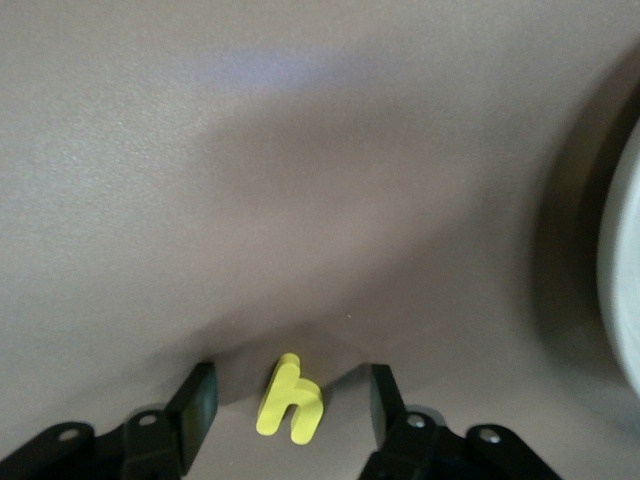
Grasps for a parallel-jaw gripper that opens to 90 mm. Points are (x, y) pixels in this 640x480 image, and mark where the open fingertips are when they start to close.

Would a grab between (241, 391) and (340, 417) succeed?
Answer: Yes

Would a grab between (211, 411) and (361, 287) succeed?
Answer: No

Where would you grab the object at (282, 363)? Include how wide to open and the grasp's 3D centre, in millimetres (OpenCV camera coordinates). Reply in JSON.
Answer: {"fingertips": [[239, 380], [348, 413]], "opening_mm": 46, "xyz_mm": [-11, 62, 153]}

